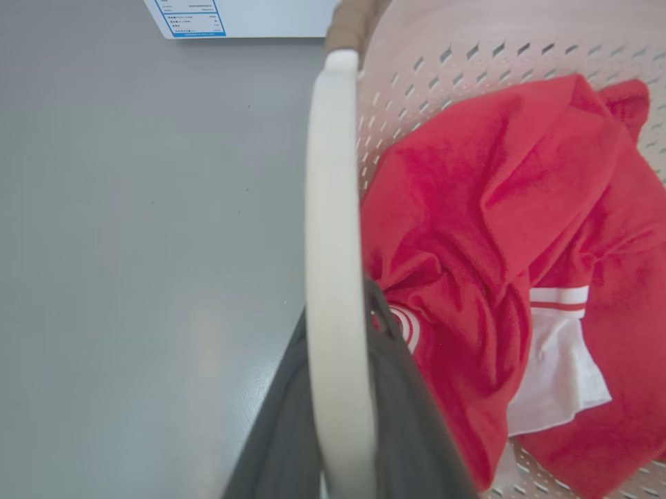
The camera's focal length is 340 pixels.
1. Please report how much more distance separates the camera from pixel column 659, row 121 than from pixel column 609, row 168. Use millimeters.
About 42 mm
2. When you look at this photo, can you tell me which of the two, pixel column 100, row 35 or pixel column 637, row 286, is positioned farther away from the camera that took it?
Pixel column 100, row 35
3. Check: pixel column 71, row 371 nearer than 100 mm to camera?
No
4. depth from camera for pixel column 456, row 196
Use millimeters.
About 161 mm
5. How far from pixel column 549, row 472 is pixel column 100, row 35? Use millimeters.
About 387 mm
